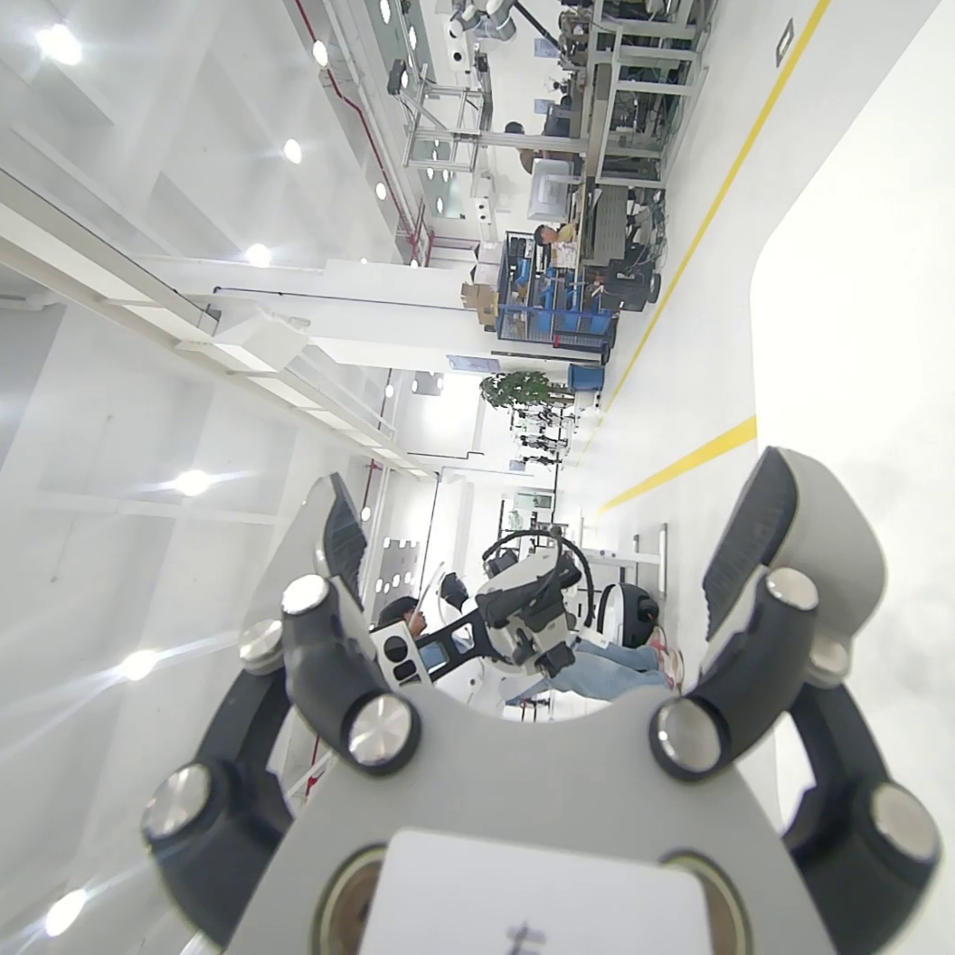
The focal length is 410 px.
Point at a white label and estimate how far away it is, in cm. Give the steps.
Position in the image: (449, 893)
Edge pixels: (376, 892), (702, 892)
Size in pixels = 702 - 376 = 326 px
Actual size ~ 3.4 cm
Depth = focal length * actual size / size in pixels = 410 * 3.4 / 326 = 4.3 cm
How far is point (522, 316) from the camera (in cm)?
492.2
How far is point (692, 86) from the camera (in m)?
2.886
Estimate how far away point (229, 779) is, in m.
0.063
